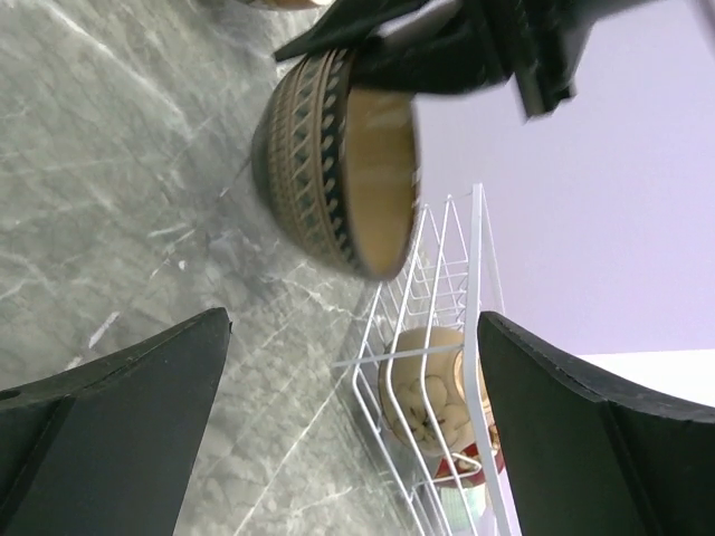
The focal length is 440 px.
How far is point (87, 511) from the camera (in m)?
0.079
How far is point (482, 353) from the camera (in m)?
0.146
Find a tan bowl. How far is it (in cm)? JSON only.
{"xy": [333, 153], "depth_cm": 15.9}
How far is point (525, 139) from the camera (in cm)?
58.9
